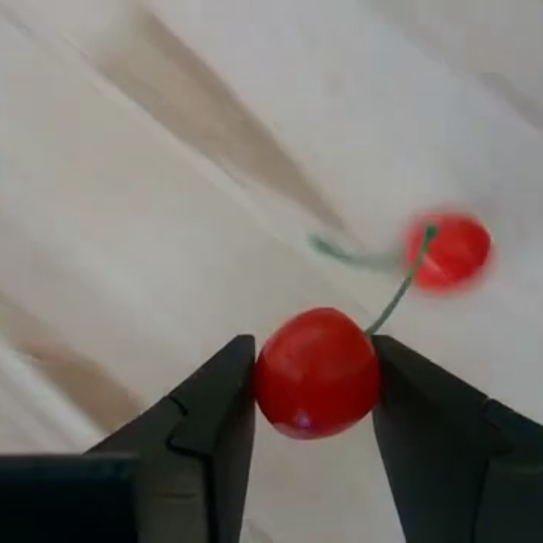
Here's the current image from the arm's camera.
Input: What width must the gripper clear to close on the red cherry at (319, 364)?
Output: approx. 2.5 cm
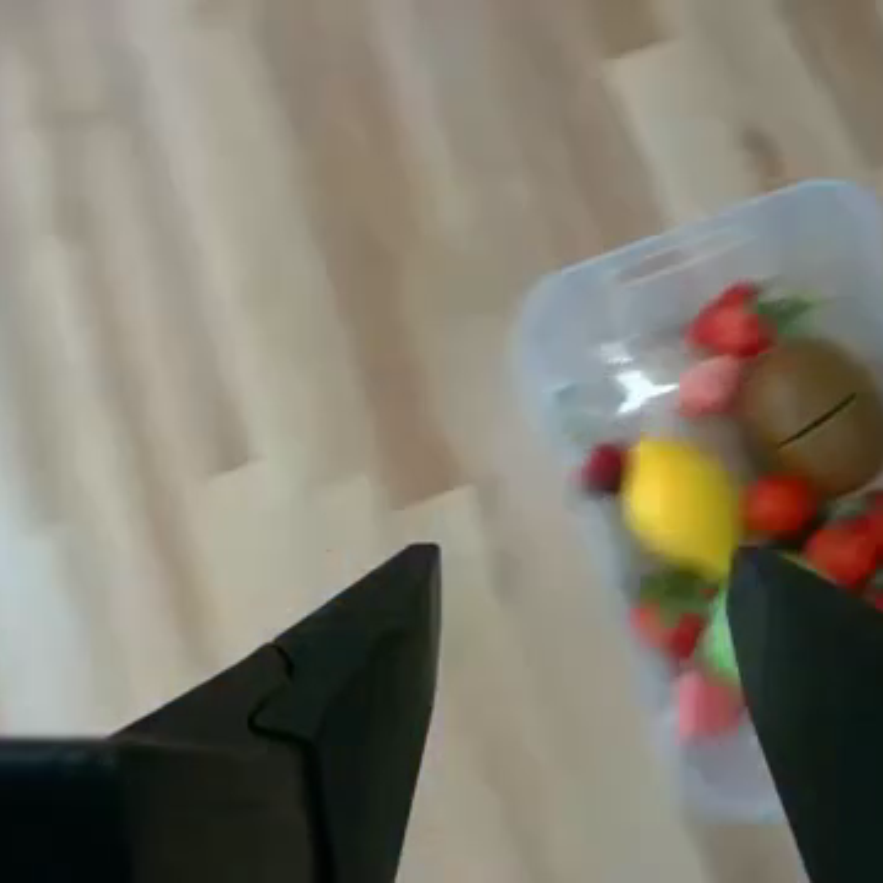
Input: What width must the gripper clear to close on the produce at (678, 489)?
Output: approx. 4.8 cm
